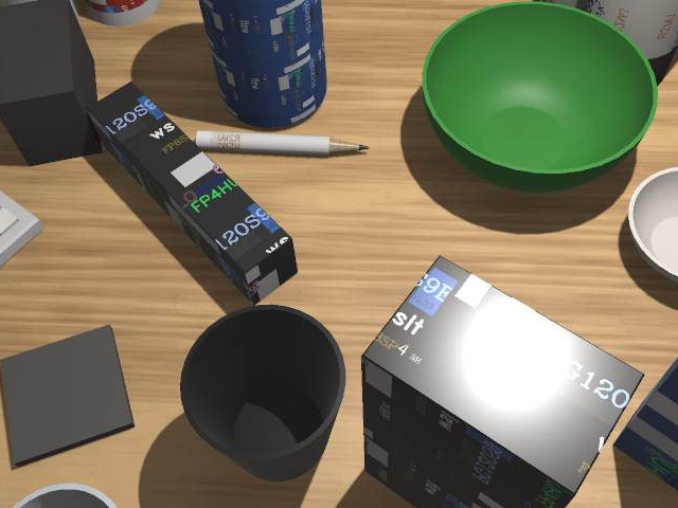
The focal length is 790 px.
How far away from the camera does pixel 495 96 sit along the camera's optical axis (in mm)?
621

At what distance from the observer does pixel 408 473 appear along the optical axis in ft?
1.38

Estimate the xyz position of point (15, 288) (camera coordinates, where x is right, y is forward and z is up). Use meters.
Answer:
(-0.226, 0.554, -0.024)

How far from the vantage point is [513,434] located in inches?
12.30

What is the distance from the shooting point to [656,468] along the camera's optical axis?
1.518 feet

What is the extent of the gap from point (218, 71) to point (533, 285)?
276 mm

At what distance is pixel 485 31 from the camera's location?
1.974ft

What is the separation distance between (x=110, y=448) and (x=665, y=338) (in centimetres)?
36.2

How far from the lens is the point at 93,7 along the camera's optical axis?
677 mm

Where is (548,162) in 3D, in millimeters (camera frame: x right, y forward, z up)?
(156, 589, 68)

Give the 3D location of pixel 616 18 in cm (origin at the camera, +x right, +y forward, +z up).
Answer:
(20.0, 57.0, 17.0)

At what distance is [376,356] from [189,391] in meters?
0.13

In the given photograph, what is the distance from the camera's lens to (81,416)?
19.52 inches

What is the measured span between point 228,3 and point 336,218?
16.5 centimetres

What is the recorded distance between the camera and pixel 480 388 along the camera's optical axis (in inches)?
12.71

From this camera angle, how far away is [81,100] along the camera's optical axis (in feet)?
1.89

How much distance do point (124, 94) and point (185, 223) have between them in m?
0.11
